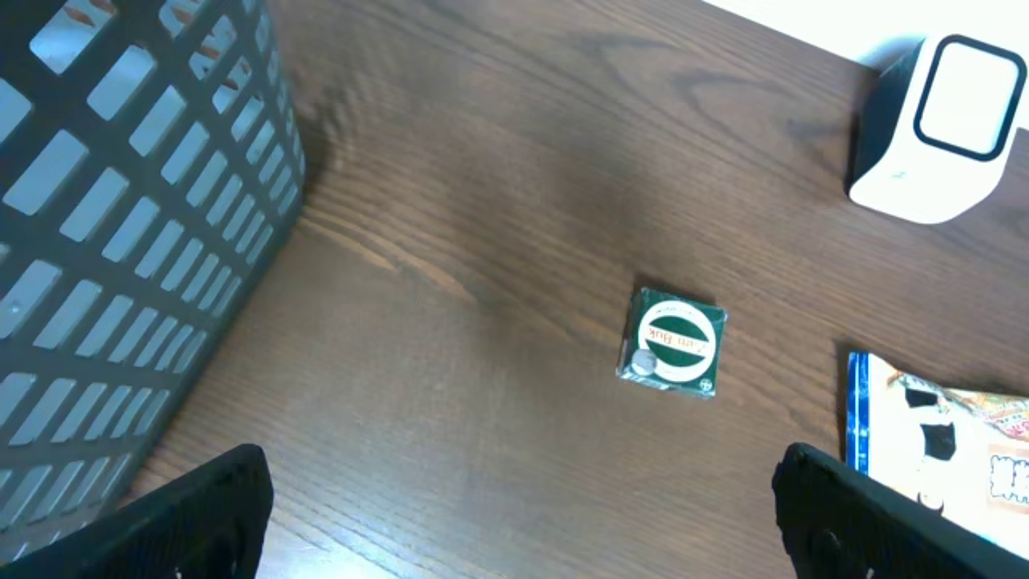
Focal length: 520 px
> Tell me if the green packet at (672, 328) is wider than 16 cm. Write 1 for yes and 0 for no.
0
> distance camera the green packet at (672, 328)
35.8 cm
